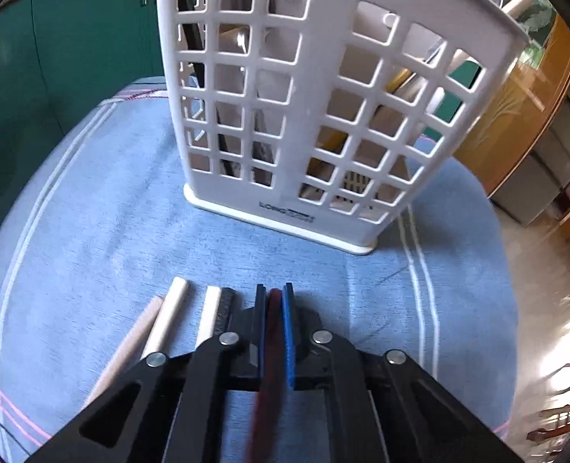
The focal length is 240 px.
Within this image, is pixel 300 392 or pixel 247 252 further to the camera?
pixel 247 252

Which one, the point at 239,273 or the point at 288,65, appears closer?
the point at 288,65

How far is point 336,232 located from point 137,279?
0.399ft

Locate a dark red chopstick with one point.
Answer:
(269, 367)

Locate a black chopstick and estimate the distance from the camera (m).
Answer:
[226,309], 0.119 m

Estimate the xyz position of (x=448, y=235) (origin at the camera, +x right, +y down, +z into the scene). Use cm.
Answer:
(14.4, 0.4, 17.5)

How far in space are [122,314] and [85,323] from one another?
28mm

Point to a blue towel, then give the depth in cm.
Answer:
(123, 231), 13.1 cm

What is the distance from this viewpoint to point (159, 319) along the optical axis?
107mm

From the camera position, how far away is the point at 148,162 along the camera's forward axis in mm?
163

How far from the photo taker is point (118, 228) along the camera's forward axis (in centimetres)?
13.1

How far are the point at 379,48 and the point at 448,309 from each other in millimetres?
169

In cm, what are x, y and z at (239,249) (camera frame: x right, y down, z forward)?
(-2.7, 1.1, 14.0)

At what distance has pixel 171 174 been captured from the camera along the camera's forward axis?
0.160m

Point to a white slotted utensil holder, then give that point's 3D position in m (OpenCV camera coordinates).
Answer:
[317,114], at (0.013, -0.044, 0.082)

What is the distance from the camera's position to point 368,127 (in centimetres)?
8.1

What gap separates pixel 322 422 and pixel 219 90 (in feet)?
0.538

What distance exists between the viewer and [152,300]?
112 mm

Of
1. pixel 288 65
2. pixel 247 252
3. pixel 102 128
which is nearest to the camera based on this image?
pixel 288 65

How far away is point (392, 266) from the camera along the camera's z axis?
0.495 ft

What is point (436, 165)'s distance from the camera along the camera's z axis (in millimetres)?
85
